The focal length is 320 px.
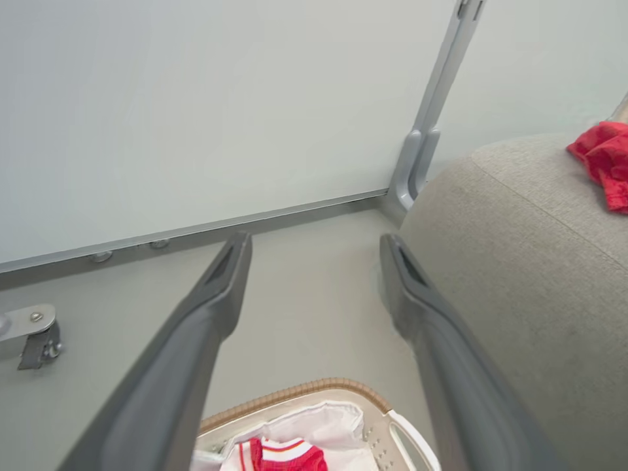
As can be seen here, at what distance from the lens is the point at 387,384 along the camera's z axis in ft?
1.733

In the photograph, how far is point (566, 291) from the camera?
1.119 feet

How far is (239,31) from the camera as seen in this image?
42.6 centimetres

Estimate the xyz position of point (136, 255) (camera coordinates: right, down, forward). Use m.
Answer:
(-0.355, 0.040, 0.634)

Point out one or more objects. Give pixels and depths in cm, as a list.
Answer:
- pale wall panel (149,99): 42.7 cm

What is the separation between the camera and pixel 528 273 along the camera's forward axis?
0.370 meters

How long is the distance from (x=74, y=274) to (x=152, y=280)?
0.140 meters

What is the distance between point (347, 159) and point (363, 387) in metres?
0.466

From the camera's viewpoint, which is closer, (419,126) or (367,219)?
(419,126)

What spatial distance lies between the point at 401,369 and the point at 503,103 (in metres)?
0.706

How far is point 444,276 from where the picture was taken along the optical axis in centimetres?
47.2

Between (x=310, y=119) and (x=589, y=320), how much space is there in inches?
19.00

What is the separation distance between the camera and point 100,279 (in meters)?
0.578

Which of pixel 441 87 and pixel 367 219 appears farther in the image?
pixel 367 219

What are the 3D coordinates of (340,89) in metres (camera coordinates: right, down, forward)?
(0.049, -0.261, 0.565)

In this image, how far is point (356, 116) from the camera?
0.621m

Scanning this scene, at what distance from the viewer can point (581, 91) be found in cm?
94.3

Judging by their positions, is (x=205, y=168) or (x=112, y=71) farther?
(x=205, y=168)
